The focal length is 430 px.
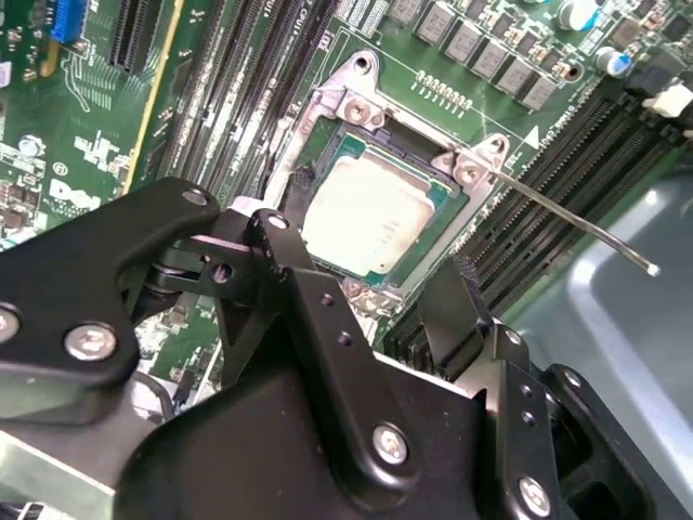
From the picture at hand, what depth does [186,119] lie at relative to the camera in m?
0.15

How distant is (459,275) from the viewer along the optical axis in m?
0.14

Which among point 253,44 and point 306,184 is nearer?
point 253,44

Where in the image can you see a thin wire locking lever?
(574, 222)

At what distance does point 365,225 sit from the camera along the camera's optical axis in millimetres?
165

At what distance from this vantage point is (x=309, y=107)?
0.482 ft

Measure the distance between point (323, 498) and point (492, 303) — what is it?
0.508ft

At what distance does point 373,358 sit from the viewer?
0.256 ft

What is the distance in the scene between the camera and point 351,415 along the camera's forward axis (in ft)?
0.21

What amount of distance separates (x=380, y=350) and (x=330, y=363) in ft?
0.48

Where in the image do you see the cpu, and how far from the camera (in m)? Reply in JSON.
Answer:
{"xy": [368, 211], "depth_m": 0.161}

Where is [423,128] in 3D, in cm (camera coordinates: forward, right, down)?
(14.5, 2.7, -4.4)

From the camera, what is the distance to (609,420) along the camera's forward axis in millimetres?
101

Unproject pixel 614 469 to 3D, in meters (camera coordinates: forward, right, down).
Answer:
(0.089, 0.057, 0.044)

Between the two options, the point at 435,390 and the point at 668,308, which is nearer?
the point at 435,390

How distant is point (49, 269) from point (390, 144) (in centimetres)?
11.5

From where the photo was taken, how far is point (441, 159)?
0.511ft

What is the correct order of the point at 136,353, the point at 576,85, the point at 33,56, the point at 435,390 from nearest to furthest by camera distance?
the point at 136,353 < the point at 435,390 < the point at 33,56 < the point at 576,85

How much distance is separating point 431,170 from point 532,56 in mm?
48
